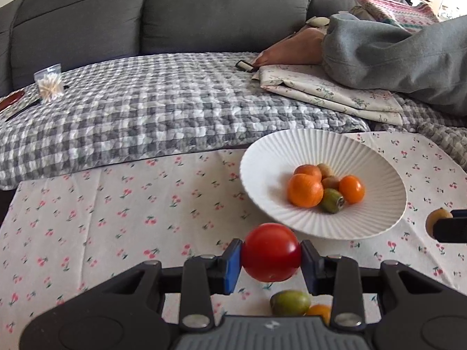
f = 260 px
Q1. Which would the camera see as farther away: the green fruit at pixel (289,302) or the white ribbed plate at pixel (270,161)?
A1. white ribbed plate

Q2. I'm curious how wide the orange tomato at pixel (305,189) is. In cm, please. Digits only.
A2. 4.3

Q3. Give me the range from the camera to the floral cloth at pixel (75,230). In cm, please. Digits only.
A3. 25.8

Q4. need distance the floral cloth at pixel (75,230) to the white ribbed plate at pixel (270,161)
In cm, please. Digits only.
A4. 28.2

Q5. how far away is the orange tomato at pixel (305,189) from the camera in this shot
In cm, please. Digits only.
A5. 29.3

